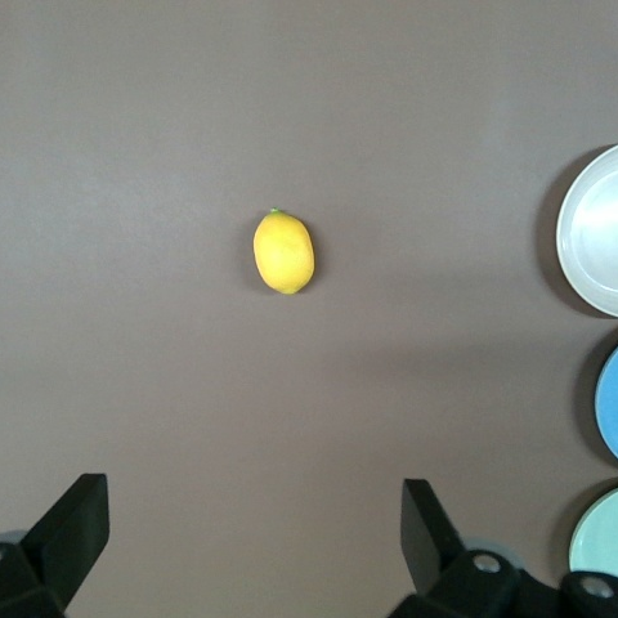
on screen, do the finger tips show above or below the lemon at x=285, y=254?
Below
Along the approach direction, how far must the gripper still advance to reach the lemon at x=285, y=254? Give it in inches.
Around 14.3 in
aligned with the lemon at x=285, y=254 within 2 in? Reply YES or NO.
NO
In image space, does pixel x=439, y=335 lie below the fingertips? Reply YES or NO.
NO
